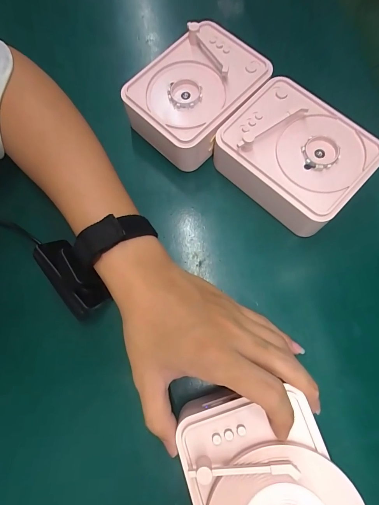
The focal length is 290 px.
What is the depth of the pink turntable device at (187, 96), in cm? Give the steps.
Endpoints: (233, 35), (151, 145)
True span ≈ 14.1 cm
Span in pixels = √((233 − 151)² + (145 − 35)²) = 137 px
Distance from the camera = focal length × true span / span in pixels = 290 × 14.1 / 137 = 29.8 cm
